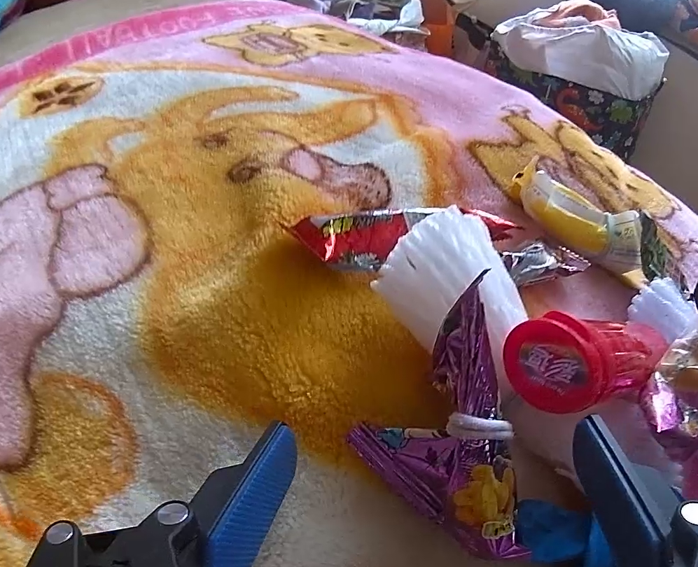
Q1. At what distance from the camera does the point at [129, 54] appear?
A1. The point at [129, 54] sits about 15.6 in away.

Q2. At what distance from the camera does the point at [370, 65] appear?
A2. The point at [370, 65] sits about 16.0 in away.

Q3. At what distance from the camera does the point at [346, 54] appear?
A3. The point at [346, 54] sits about 16.6 in away.

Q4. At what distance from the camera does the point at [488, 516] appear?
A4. The point at [488, 516] sits about 4.0 in away.

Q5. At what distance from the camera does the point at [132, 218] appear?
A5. The point at [132, 218] sits about 7.7 in away.

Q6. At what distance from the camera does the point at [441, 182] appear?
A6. The point at [441, 182] sits about 9.9 in away.

